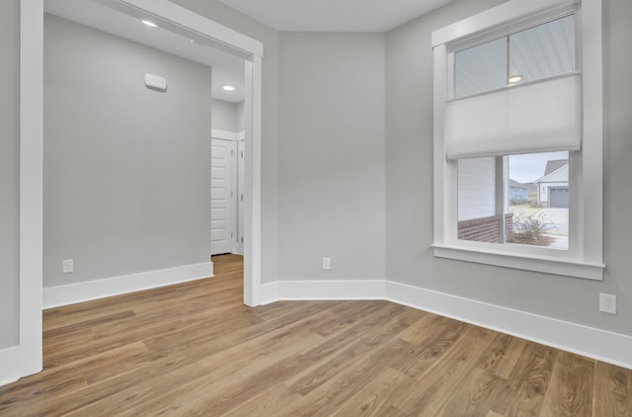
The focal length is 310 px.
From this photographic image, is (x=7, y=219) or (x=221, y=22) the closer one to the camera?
(x=7, y=219)

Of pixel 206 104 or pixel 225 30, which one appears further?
pixel 206 104

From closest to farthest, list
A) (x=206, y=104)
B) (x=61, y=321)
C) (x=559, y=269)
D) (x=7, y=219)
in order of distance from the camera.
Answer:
(x=7, y=219), (x=559, y=269), (x=61, y=321), (x=206, y=104)

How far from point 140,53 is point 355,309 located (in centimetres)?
358

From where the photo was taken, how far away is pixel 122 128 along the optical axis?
11.0 ft

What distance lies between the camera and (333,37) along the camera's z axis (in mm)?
3082

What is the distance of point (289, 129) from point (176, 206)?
1782mm

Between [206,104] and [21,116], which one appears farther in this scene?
[206,104]

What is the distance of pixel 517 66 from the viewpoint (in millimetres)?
2395

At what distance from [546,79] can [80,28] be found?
163 inches

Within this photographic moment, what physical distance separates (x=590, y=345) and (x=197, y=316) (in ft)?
9.48

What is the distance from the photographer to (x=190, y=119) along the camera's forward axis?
3912 mm

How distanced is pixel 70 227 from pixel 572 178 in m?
4.27

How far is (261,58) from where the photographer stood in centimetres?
295

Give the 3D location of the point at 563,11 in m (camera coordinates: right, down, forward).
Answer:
(1.71, -1.37, 2.16)

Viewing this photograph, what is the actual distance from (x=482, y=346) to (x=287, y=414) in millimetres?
1456

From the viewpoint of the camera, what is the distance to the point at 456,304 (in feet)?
8.69

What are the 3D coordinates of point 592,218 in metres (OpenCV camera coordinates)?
(1.78, 0.07, 2.01)

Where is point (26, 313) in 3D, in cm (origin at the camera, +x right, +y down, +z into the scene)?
(-165, 60, 178)

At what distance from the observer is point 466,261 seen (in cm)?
260

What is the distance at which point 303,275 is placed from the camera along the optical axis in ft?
10.3

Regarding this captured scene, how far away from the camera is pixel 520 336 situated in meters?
2.29

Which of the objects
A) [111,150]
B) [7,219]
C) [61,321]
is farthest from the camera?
[111,150]
